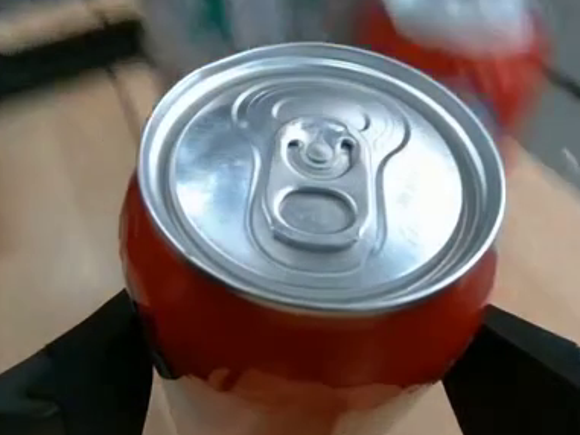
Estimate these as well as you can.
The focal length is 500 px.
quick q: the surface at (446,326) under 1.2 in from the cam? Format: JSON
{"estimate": false}
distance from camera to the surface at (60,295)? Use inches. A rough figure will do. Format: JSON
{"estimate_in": 12}
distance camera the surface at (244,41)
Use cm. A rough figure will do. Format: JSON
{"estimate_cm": 18}
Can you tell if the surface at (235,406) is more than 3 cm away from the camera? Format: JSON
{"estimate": true}
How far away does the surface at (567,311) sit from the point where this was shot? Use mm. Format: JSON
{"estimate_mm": 227}
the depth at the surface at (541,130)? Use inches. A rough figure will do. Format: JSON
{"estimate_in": 63}
